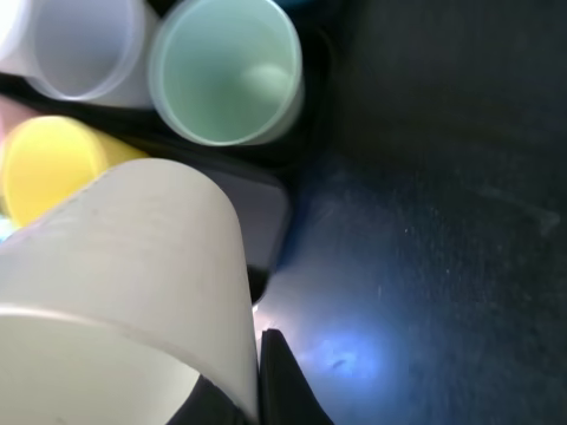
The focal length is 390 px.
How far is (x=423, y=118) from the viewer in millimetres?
251

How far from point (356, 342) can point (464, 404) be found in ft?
0.250

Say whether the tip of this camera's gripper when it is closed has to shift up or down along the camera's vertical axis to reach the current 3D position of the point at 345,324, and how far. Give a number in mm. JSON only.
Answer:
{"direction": "down", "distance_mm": 44}

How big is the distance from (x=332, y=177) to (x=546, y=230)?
0.428 ft

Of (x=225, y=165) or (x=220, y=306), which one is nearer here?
(x=220, y=306)

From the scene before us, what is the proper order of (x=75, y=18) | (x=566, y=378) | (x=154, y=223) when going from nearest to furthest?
(x=154, y=223), (x=75, y=18), (x=566, y=378)

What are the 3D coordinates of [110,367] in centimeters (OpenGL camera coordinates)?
(-4.8, -4.3, -10.3)

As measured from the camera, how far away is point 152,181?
0.115 metres

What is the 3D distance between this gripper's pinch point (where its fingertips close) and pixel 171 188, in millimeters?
50

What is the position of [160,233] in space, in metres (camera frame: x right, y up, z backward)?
(-0.030, -0.005, -0.090)

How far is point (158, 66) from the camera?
18.9 cm

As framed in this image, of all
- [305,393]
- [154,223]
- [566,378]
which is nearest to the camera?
[305,393]

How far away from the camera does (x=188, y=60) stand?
0.194 m

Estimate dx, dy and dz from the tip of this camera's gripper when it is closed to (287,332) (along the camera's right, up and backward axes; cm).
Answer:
(0.9, -5.3, -17.5)

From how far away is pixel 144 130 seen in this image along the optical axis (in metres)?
0.260

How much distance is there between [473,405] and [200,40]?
0.272 m

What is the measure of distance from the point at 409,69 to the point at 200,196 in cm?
18.7

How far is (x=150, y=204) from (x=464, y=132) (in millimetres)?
212

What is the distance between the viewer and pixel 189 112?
7.66 inches

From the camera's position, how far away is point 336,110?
26.0 cm

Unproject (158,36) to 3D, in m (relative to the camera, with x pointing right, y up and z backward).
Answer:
(-0.065, 0.092, -0.196)

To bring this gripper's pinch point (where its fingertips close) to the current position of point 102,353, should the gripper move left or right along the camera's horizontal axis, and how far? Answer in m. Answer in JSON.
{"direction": "left", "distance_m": 0.044}

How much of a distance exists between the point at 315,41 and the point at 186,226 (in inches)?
7.46

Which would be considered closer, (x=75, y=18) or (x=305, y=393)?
(x=305, y=393)

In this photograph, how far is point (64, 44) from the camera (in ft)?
0.685

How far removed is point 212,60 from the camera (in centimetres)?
20.2
